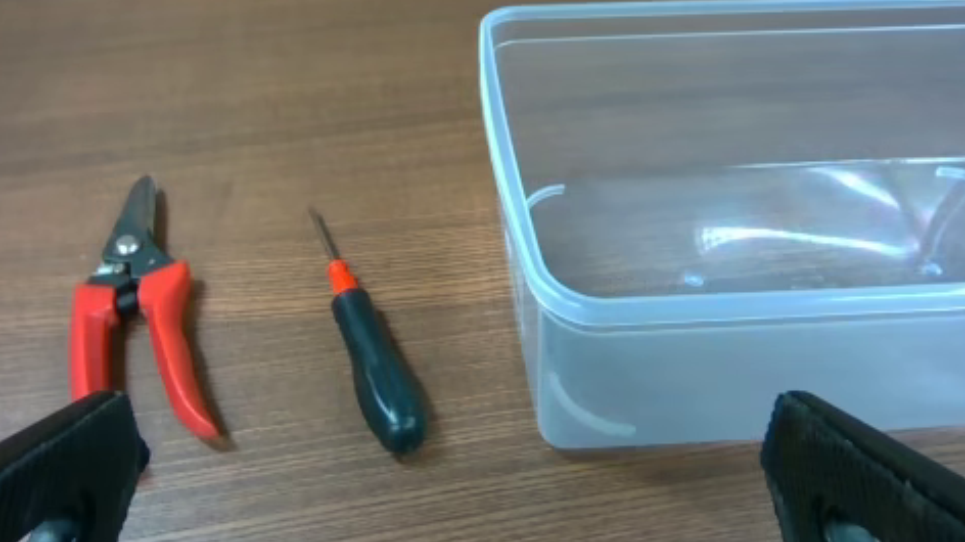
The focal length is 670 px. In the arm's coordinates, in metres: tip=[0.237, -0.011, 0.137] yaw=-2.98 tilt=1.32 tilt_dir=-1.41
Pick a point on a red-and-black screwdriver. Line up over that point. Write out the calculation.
Red-and-black screwdriver: pixel (369, 360)
Spot straight below the gripper: below the picture
Gap right in the picture ≈ -0.035 m
Gap up in the picture ≈ 0.104 m
Picture right, in the arm's axes = (cos(yaw), sin(yaw)) = (cos(-2.98), sin(-2.98)) = (-0.987, -0.161)
Picture up, in the arm's axes = (-sin(yaw), cos(yaw)) = (0.161, -0.987)
Move = gap right × picture right + gap up × picture up = -0.035 × (-0.987, -0.161) + 0.104 × (0.161, -0.987) = (0.051, -0.097) m
Goal = tip + move = (0.237, -0.011) + (0.051, -0.097) = (0.288, -0.108) m
Distance to move = √(0.051² + (-0.097)²) = 0.110 m
Lined up already (within 0.02 m)? 0.110 ≥ 0.02, so no
